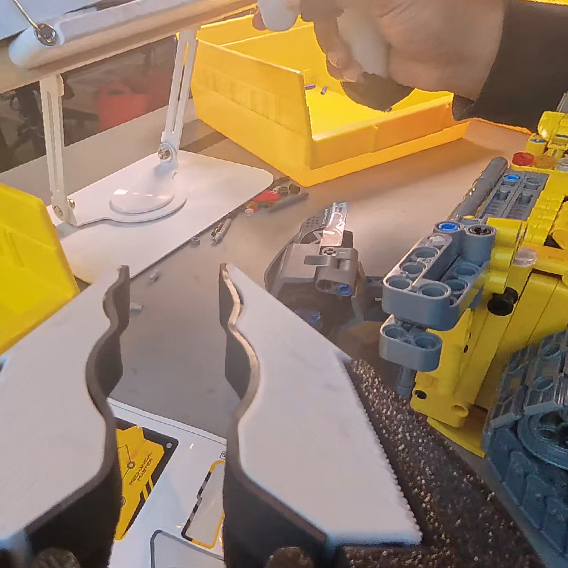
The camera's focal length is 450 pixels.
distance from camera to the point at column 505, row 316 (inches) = 7.4
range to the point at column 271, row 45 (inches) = 24.9
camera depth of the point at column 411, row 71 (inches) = 13.8
